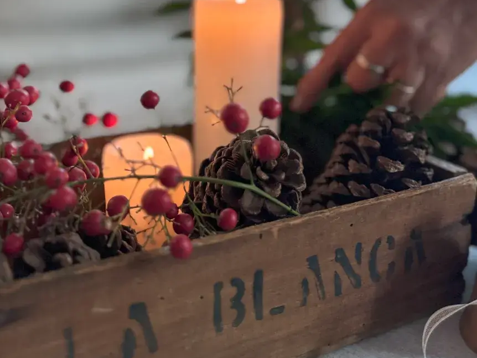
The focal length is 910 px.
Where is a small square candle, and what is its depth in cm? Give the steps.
Location: (146, 166)
Opposite edges: (139, 240), (150, 132)
Span in pixels = sqrt((150 - 139)**2 + (240 - 132)**2) = 109 px
Physical span ~ 8.1 cm
Distance = focal length * physical span / span in pixels = 910 * 8.1 / 109 = 67.6 cm
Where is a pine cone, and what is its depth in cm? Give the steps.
Location: (373, 162)
Opposite edges: (301, 205), (423, 131)
Span in pixels = sqrt((423 - 301)**2 + (205 - 131)**2) = 143 px
Physical span ~ 10.0 cm
Distance = focal length * physical span / span in pixels = 910 * 10.0 / 143 = 63.6 cm
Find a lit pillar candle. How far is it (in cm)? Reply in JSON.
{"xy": [234, 57], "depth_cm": 72.4}
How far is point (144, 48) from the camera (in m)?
1.65
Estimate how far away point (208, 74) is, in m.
0.73
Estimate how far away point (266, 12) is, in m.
0.73
